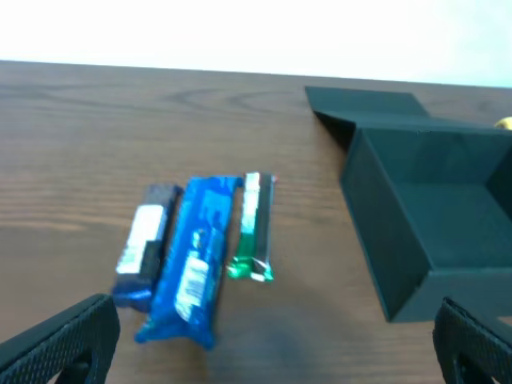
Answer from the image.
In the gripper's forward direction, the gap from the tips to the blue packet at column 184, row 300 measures 11.3 centimeters.
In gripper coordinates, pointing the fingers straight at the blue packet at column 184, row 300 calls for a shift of 6.2 centimeters to the left and 10.2 centimeters down.
